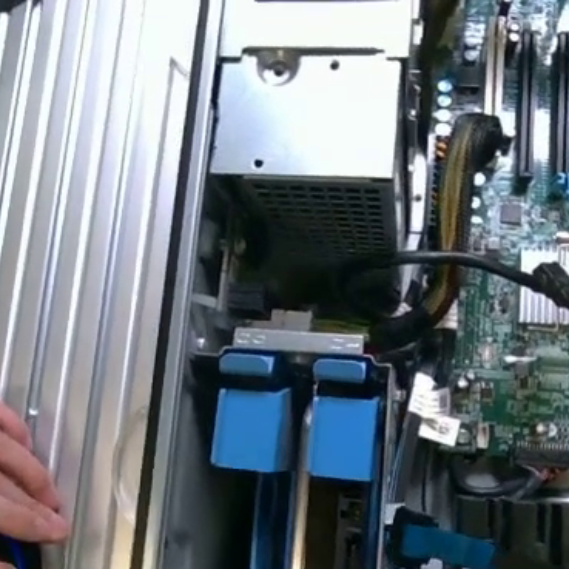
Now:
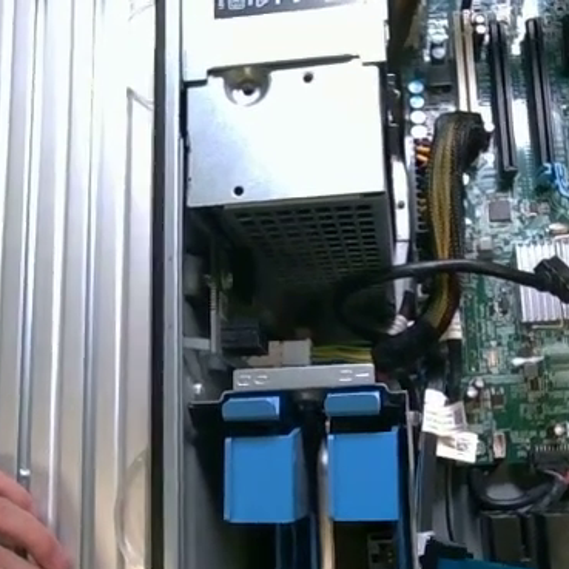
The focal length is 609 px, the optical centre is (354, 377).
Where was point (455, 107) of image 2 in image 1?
[480, 109]
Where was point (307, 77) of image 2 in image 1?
[334, 65]
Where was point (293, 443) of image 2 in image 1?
[282, 401]
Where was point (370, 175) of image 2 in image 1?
[381, 162]
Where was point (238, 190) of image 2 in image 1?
[258, 162]
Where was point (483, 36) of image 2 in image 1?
[516, 44]
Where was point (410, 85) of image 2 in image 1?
[440, 84]
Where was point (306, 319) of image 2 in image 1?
[312, 295]
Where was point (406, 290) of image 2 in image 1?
[412, 280]
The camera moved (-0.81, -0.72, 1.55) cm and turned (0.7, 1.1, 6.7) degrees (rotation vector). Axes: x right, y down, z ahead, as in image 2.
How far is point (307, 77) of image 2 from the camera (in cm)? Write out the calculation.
Match in image 1: (334, 65)
Lens distortion: small
Without the rotation = (334, 65) rotated by (-0.7, -1.1, -6.7) degrees = (287, 79)
Disparity in x = 287 - 307 = -20 px
Pixels from centre = 287 - 354 = -67 px
Depth = (focal length * move right - pixels from centre * move ahead) / disparity = (609 * (-0.81) - (-67) * 1.55) / (-20) = (-493.29 - (-103.85)) / (-20) = -389.44 / (-20) = 19.5 cm
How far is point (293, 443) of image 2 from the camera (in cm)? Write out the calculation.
Match in image 1: (282, 401)
Lens distortion: small
Without the rotation = (282, 401) rotated by (-0.7, -1.1, -6.7) degrees = (274, 417)
Disparity in y = 417 - 443 = -26 px
Pixels from centre = 417 - 377 = 40 px
Depth = (focal length * move down - pixels from centre * move ahead) / disparity = (609 * (-0.72) - 40 * 1.55) / (-26) = (-438.48 - 62) / (-26) = -500.48 / (-26) = 19.2 cm
